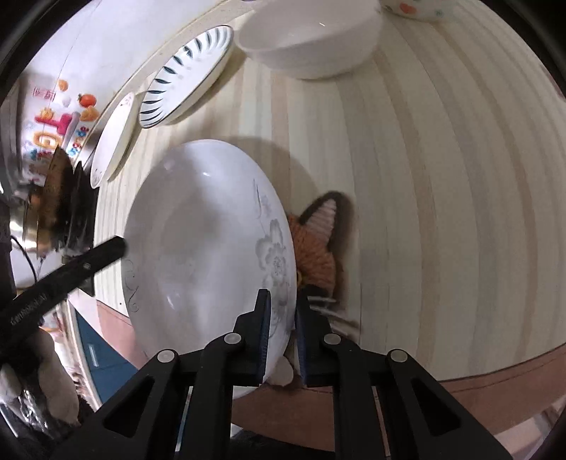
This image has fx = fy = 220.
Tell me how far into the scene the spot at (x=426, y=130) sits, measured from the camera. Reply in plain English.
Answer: Along the camera's viewing axis, the spot at (x=426, y=130) is 4.3 inches out.
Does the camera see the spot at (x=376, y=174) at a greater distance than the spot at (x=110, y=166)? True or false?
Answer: False
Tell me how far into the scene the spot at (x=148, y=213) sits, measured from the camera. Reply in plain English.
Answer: From where the picture was taken, the spot at (x=148, y=213) is about 6.9 inches away.
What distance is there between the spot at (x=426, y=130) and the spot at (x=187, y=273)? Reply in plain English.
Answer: distance from the spot at (x=426, y=130) to the spot at (x=187, y=273) is roughly 8.4 inches
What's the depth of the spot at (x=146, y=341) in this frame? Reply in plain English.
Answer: The camera sees the spot at (x=146, y=341) at a depth of 6.0 inches.
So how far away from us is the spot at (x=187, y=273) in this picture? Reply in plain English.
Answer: The camera sees the spot at (x=187, y=273) at a depth of 6.6 inches.
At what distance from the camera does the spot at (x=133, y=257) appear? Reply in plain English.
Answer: The spot at (x=133, y=257) is at a depth of 6.8 inches.
